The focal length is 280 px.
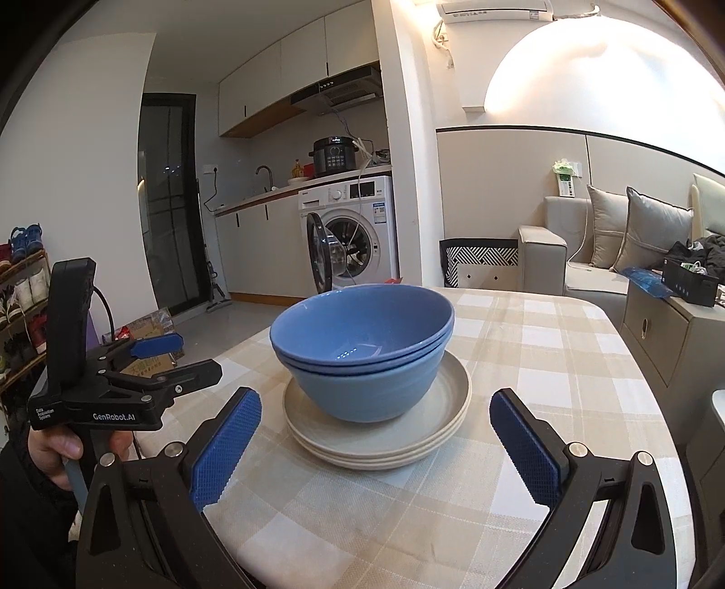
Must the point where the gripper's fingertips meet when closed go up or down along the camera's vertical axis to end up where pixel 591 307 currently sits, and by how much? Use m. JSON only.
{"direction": "up", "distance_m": 0.048}

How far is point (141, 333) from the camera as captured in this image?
1071 millimetres

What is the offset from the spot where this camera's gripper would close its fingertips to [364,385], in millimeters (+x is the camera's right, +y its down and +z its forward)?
(-9, 13, 58)

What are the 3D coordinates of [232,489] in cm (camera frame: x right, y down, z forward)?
(-13.4, 16.5, 19.4)

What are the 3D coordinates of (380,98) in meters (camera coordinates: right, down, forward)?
(0.034, -1.632, 1.650)

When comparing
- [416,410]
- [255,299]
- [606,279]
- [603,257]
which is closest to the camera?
[416,410]

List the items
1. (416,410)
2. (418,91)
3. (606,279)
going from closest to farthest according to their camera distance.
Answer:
(416,410) < (606,279) < (418,91)

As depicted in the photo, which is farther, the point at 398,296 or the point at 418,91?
the point at 418,91

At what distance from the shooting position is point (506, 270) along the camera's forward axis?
171.1 centimetres

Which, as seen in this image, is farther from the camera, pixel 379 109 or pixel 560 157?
pixel 379 109

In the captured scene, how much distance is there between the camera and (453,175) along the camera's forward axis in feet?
5.43

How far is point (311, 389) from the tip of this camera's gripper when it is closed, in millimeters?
97

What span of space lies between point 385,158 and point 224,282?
1.93 metres

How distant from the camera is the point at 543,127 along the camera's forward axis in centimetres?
123.6

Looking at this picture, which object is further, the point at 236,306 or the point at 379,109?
the point at 236,306

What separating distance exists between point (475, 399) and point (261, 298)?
225.9 cm

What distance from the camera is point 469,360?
14.92 inches

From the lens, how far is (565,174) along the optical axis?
4.088ft

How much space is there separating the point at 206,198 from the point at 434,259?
2.11 metres

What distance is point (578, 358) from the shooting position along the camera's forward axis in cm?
33.3

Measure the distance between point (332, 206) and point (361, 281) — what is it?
1.537ft

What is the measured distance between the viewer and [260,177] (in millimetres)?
2407

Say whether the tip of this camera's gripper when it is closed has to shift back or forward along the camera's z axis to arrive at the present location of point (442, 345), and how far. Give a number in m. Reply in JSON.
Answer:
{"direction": "forward", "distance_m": 0.078}

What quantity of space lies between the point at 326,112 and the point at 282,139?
54.6cm

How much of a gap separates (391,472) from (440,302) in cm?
16.7

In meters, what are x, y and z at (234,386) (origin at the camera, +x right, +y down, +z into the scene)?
(-0.208, 0.108, 0.359)

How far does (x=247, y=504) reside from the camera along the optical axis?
7.09 inches
